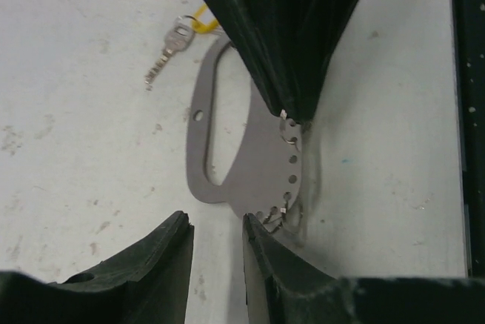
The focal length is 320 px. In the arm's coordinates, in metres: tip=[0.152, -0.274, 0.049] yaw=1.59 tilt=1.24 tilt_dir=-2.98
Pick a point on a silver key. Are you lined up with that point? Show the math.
Silver key: pixel (178, 38)
Going straight down, the gripper lands at: (243, 231)
Gap right in the picture: about -0.050 m
Gap up in the picture: about 0.150 m
Picture right, in the arm's axes = (cos(yaw), sin(yaw)) = (cos(1.59), sin(1.59)) = (-0.019, 1.000)
Picture up, in the arm's axes = (-sin(yaw), cos(yaw)) = (-1.000, -0.019)
Move = gap right * picture right + gap up * picture up = -0.050 * (-0.019, 1.000) + 0.150 * (-1.000, -0.019) = (-0.149, -0.053) m
Goal = tip + move = (0.152, -0.274) + (-0.149, -0.053) = (0.003, -0.327) m
Distance to move = sqrt((-0.149)^2 + (-0.053)^2) = 0.158 m
Lined up (within 0.02 m)? 0.158 >= 0.02, so no
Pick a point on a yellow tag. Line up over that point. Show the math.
Yellow tag: pixel (204, 24)
Going straight down, the gripper lands at: (243, 231)
Gap right in the picture: about -0.027 m
Gap up in the picture: about 0.156 m
Picture right, in the arm's axes = (cos(yaw), sin(yaw)) = (cos(1.59), sin(1.59)) = (-0.019, 1.000)
Picture up, in the arm's axes = (-sin(yaw), cos(yaw)) = (-1.000, -0.019)
Move = gap right * picture right + gap up * picture up = -0.027 * (-0.019, 1.000) + 0.156 * (-1.000, -0.019) = (-0.155, -0.030) m
Goal = tip + move = (0.152, -0.274) + (-0.155, -0.030) = (-0.003, -0.304) m
Distance to move = sqrt((-0.155)^2 + (-0.030)^2) = 0.158 m
Lined up to begin with (within 0.02 m)? 0.158 >= 0.02, so no
